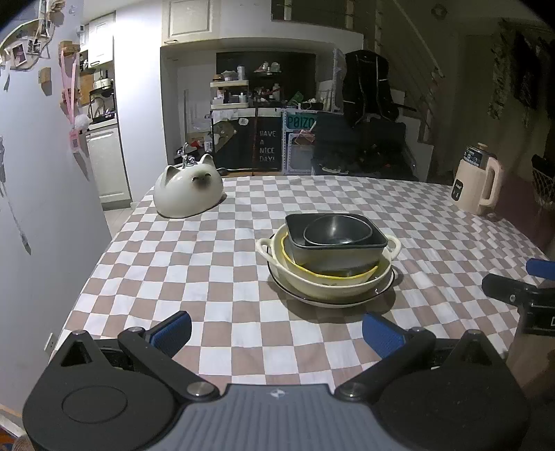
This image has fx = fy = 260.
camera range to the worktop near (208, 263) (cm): 42.9
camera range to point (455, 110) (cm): 220.4
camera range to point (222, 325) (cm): 32.4
